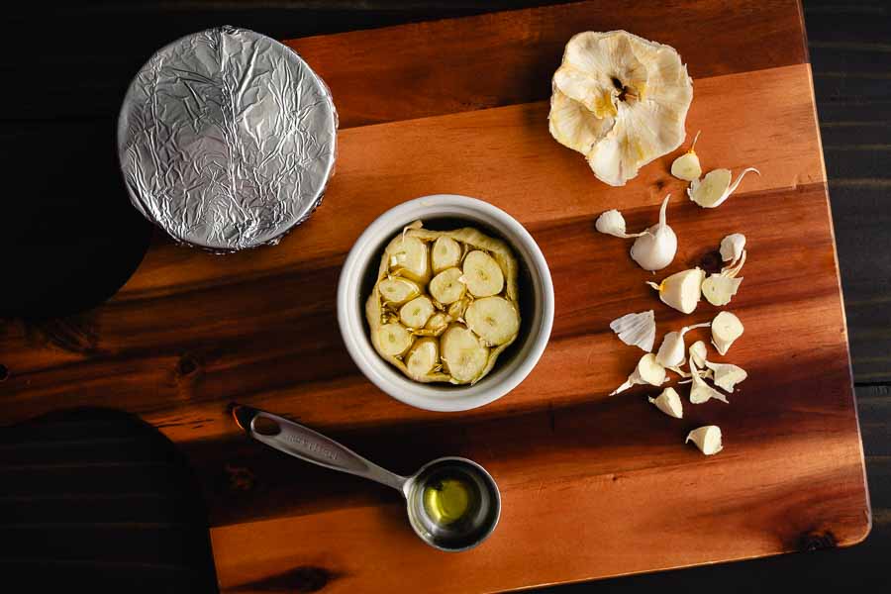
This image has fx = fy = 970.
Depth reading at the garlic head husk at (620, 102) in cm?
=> 40 centimetres
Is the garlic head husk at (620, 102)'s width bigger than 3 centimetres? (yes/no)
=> Yes
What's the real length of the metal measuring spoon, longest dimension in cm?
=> 12 centimetres
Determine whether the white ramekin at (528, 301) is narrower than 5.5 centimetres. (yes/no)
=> No
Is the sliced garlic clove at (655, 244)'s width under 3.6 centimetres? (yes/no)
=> Yes
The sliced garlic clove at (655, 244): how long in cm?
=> 3 centimetres
